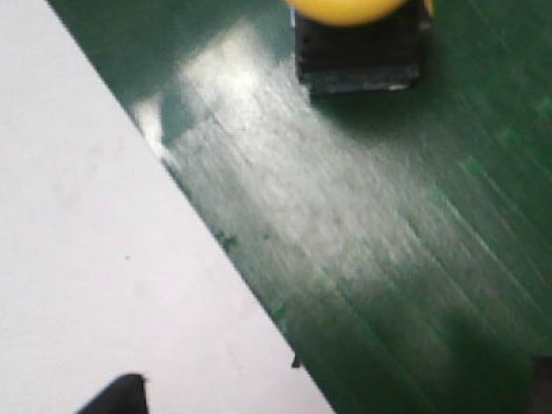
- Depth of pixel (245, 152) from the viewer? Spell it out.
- twenty-two centimetres
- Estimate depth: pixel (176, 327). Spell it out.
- twenty-nine centimetres
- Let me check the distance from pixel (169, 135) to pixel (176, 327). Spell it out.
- ten centimetres
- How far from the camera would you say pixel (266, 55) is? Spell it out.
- twenty-three centimetres
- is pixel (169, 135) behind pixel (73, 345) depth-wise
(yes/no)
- no
